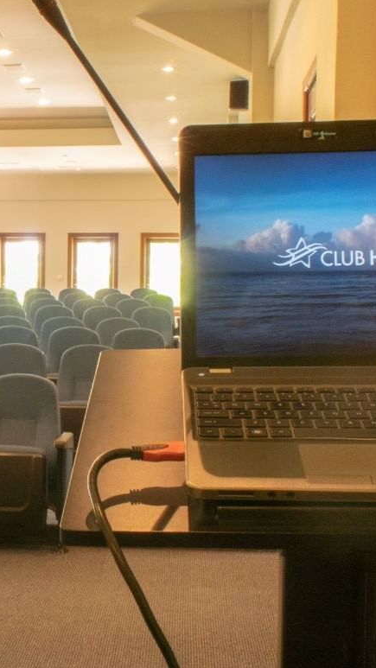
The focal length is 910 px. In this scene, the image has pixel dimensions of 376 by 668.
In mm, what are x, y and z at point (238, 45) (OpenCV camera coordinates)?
(495, -2842, 9222)

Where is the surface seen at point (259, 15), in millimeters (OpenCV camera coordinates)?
(698, -3094, 9108)

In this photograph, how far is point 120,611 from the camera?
11.6 feet

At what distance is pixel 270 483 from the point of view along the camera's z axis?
0.82 metres

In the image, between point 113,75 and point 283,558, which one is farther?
point 113,75

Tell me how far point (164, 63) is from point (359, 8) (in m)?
7.16

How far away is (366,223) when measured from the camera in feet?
3.57

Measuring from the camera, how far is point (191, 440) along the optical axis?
3.03ft

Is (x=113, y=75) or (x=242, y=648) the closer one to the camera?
(x=242, y=648)

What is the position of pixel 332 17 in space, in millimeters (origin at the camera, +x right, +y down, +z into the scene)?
(636, -1390, 4125)

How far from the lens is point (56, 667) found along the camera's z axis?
302 cm

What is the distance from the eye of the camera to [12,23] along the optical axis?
989 centimetres

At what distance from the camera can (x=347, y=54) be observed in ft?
13.1

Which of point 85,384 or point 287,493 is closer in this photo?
point 287,493

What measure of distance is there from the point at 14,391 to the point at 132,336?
2.34 m

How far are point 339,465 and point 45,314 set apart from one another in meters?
9.50

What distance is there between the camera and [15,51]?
11.1 m

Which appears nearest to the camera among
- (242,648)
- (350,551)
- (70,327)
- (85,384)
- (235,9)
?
(350,551)

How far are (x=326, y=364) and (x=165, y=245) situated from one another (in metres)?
19.1

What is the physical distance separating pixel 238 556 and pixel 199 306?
3.31 meters

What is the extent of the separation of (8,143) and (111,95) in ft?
48.7

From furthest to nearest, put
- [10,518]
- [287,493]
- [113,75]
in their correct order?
[113,75] > [10,518] > [287,493]

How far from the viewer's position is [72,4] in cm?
863
